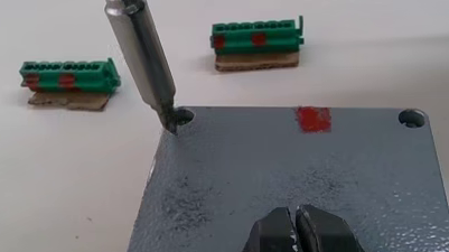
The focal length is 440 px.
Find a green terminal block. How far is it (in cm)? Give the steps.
Position in the image: (91, 76)
Edge pixels: (23, 79), (118, 75)
Size in the image = sqrt((118 - 23)^2 + (79 - 75)^2) = 95 px
True size: about 4.5 cm
Depth = focal length * true size / size in the image = 440 * 4.5 / 95 = 20.8 cm
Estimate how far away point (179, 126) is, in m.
0.135
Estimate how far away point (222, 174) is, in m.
0.122
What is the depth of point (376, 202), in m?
0.113
